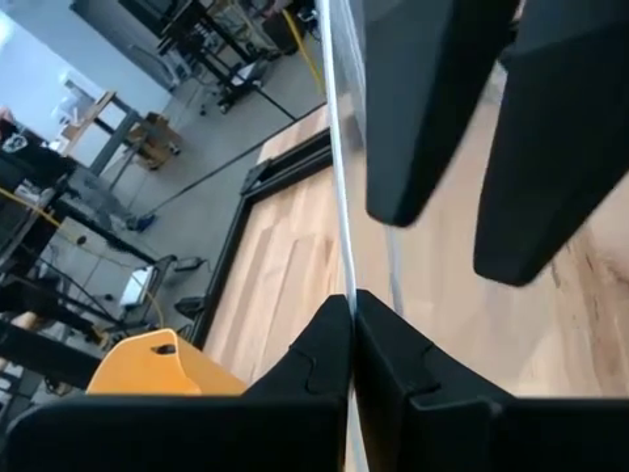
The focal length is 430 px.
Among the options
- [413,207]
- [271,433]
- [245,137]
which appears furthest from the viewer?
[245,137]

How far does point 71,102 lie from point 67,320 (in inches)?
107.42

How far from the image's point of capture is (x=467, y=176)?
0.437m

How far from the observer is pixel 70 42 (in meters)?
4.505

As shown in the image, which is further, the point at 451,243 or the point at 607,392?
the point at 451,243

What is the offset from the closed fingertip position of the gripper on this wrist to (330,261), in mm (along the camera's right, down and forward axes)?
(10, 11, 403)

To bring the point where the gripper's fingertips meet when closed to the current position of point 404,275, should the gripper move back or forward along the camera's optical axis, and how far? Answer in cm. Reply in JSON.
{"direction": "forward", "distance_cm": 31.1}

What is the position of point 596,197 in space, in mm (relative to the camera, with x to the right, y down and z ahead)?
(46, -6, 68)

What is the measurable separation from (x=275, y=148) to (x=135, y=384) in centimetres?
47.9

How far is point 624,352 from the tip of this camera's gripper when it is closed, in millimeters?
244

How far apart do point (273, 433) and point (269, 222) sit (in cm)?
64.3

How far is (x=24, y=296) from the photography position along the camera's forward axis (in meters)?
2.363

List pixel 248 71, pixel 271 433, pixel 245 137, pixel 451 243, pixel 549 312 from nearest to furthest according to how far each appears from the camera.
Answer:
pixel 271 433
pixel 549 312
pixel 451 243
pixel 245 137
pixel 248 71

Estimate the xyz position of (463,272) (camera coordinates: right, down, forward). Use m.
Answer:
(0.132, 0.032, 0.376)

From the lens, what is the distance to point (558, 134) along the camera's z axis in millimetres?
74

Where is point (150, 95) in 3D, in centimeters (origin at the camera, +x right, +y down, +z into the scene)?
(-192.7, -164.9, 495.4)

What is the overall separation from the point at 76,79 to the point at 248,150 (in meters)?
2.384

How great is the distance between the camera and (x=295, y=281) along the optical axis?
21.26 inches

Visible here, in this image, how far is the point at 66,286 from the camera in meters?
2.646

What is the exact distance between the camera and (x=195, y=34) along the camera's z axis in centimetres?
386.1

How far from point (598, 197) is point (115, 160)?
15.858ft

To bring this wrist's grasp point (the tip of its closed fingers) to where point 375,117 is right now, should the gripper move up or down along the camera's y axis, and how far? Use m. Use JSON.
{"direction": "up", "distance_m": 0.039}

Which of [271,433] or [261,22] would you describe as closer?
[271,433]

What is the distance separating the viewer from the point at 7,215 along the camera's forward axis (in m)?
2.337

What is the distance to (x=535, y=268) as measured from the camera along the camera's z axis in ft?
0.232

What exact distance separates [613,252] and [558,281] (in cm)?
4.1

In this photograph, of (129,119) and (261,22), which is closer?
(261,22)
